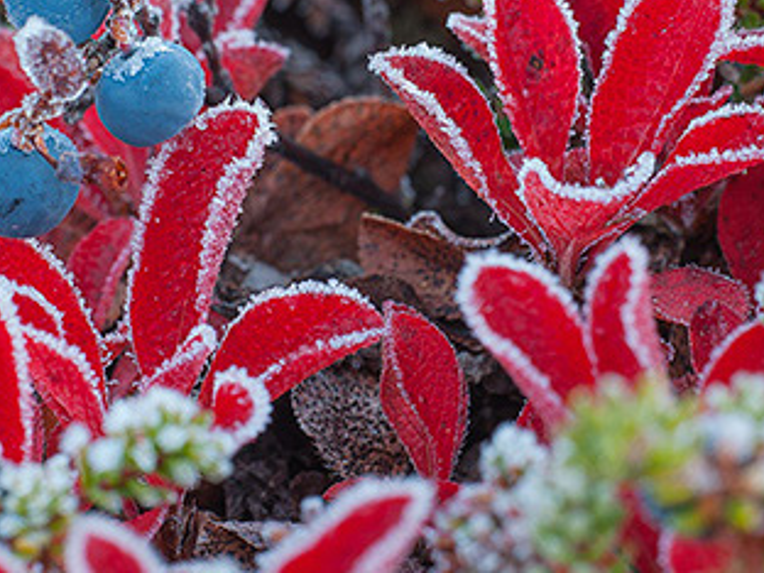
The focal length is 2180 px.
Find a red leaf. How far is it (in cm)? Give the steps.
Pixel: (189, 226)
Edge pixels: (140, 366), (233, 104)
Apparent size = √((233 - 140)² + (366 - 104)²) = 278 px
Physical size ≈ 1.9 cm
Distance from the camera = focal length × physical size / apparent size = 2180 × 1.9 / 278 = 14.9 cm
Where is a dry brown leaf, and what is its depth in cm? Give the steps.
Pixel: (317, 204)
Edge pixels: (260, 255), (395, 104)
Apparent size = √((395 - 260)² + (255 - 104)²) = 203 px
Physical size ≈ 1.6 cm
Distance from the camera = focal length × physical size / apparent size = 2180 × 1.6 / 203 = 17.2 cm
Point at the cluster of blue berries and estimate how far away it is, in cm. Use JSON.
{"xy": [121, 91], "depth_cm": 14.1}
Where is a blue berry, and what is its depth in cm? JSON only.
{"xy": [18, 182], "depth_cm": 14.2}
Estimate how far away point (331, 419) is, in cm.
15.5
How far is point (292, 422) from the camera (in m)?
0.16
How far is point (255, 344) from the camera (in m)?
0.15
